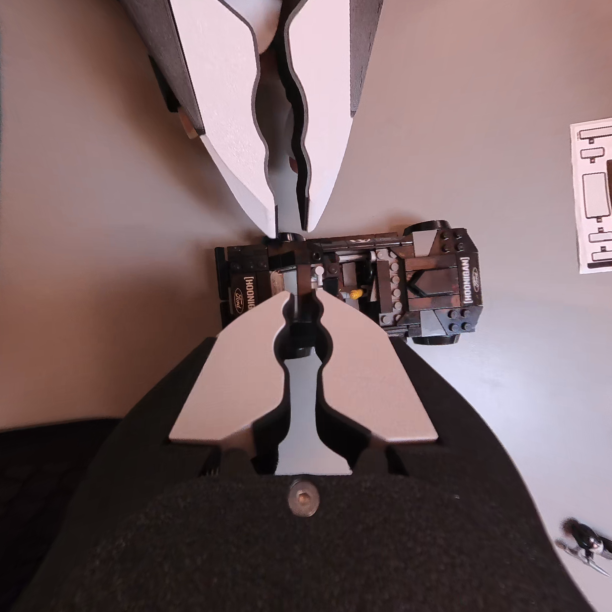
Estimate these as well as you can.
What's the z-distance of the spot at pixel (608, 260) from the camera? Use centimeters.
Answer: About 19.3 centimeters.
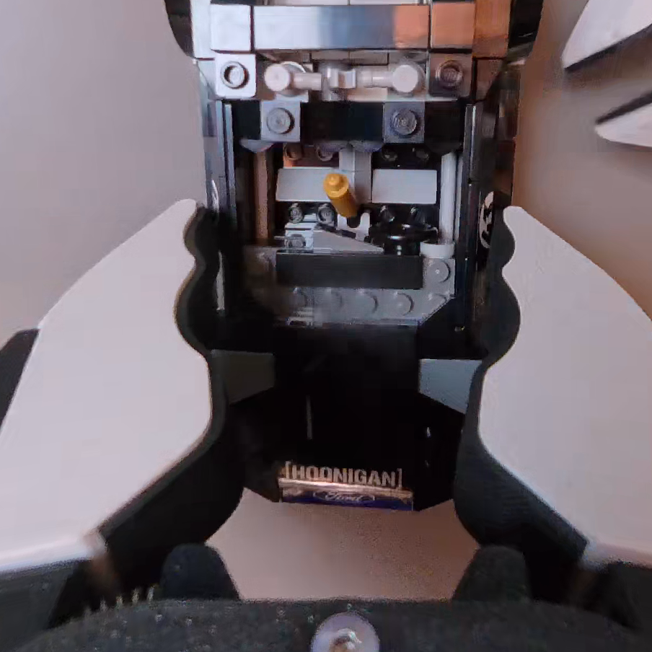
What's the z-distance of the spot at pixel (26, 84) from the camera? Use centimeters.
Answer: About 13.3 centimeters.
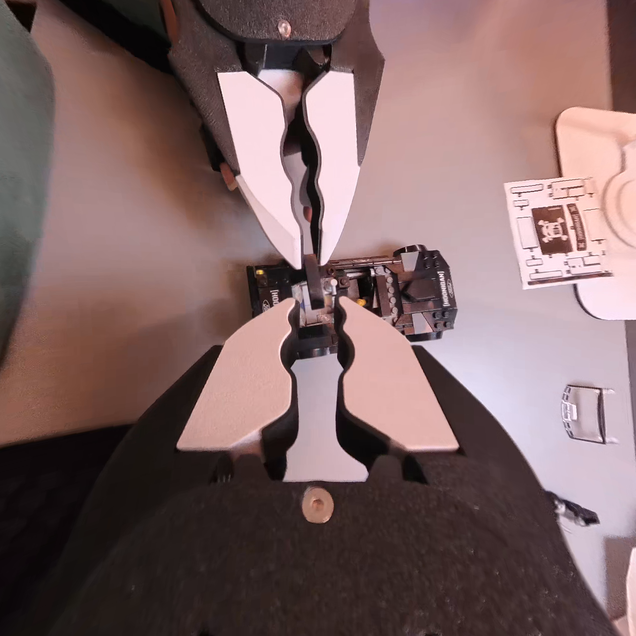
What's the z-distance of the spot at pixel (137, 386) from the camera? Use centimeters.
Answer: About 19.6 centimeters.
